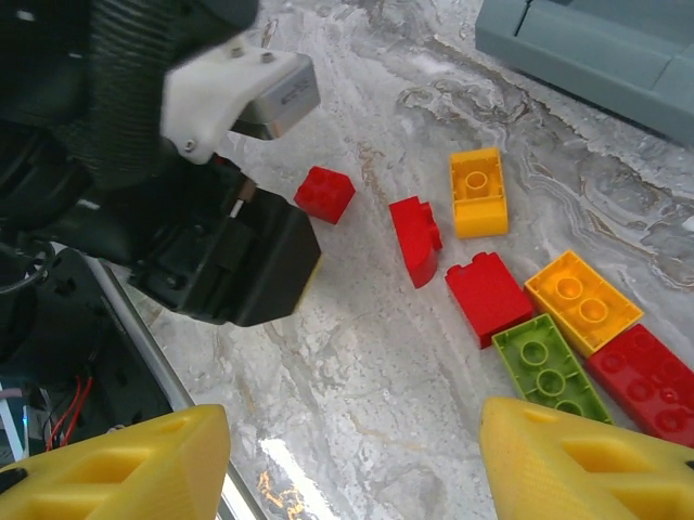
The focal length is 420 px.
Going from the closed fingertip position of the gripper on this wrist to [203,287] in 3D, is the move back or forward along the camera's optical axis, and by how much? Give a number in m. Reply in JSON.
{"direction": "forward", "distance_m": 0.068}

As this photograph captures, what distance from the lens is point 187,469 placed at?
2.86 inches

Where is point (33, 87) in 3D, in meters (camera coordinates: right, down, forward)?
(-0.069, -0.038, 0.091)

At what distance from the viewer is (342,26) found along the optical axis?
404mm

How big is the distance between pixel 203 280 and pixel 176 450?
97 millimetres

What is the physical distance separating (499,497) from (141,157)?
124 millimetres

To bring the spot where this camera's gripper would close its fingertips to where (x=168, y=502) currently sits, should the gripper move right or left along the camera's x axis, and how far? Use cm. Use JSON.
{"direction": "left", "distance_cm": 2.9}

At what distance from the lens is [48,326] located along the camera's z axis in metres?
0.276

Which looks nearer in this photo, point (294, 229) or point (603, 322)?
point (294, 229)

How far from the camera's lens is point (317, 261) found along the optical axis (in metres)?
0.218

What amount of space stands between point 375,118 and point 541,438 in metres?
0.307

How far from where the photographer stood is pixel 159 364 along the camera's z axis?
30.2 cm

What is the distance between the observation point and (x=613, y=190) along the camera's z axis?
0.848 feet

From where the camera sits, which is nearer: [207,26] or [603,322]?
[207,26]

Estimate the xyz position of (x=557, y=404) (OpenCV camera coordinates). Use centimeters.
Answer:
(10.0, 6.9, 20.2)

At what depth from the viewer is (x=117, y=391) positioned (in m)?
0.297

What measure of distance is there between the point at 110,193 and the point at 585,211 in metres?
0.254

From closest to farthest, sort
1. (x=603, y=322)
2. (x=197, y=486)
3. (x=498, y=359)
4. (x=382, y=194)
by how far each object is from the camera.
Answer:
(x=197, y=486), (x=603, y=322), (x=498, y=359), (x=382, y=194)

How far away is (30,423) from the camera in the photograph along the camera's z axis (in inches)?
12.43

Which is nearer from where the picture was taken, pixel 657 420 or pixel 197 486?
pixel 197 486

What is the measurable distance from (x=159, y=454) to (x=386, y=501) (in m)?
0.192

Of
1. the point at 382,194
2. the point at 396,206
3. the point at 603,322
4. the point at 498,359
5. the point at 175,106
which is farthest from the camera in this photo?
the point at 382,194

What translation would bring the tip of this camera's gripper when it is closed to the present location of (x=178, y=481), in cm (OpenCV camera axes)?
(-2.9, 0.1, -2.4)

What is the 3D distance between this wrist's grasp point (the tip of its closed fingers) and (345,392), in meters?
0.169

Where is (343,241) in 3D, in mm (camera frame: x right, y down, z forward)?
(-4, -14, 302)

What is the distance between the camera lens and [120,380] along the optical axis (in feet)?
0.991

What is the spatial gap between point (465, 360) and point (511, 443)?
0.172 m
